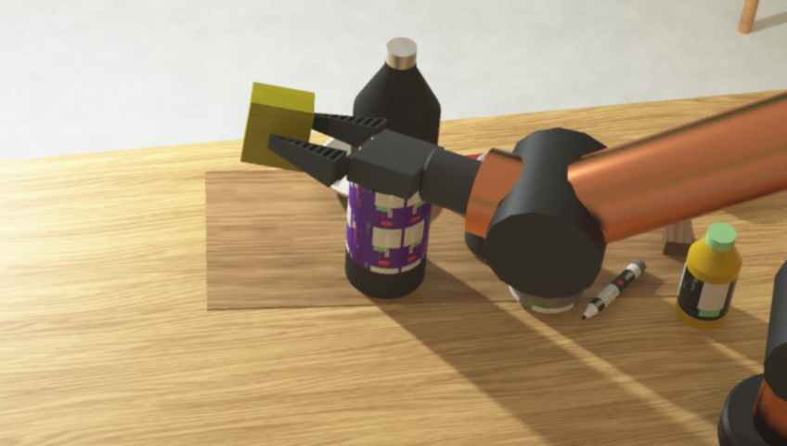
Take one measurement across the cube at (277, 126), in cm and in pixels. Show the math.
True size ≈ 5.9 cm
Endpoints: (246, 121), (310, 132)
Size in the image = √((310 − 246)² + (132 − 121)²) = 65 px
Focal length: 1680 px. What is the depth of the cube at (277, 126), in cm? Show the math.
Distance = focal length × true size ÷ size in the image = 1680 × 5.9 ÷ 65 = 152.5 cm
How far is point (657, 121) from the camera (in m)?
2.03
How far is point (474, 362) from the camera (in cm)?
174.3
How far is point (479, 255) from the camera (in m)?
1.84
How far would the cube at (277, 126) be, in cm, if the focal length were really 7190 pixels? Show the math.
Distance = focal length × true size ÷ size in the image = 7190 × 5.9 ÷ 65 = 652.6 cm
